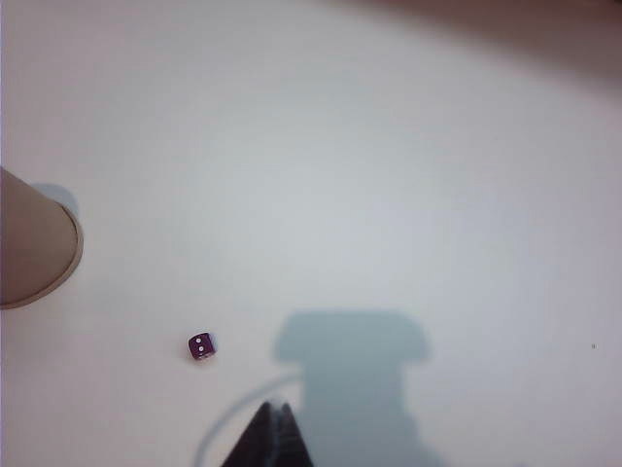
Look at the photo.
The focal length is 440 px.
The camera depth at pixel (390,167) is 31.9 centimetres.
In the real scene, pixel (516,397) and pixel (246,161) are separated by 23.0 centimetres, point to point.
The distance from pixel (216,85) to pixel (207,95) is 1.2 centimetres.
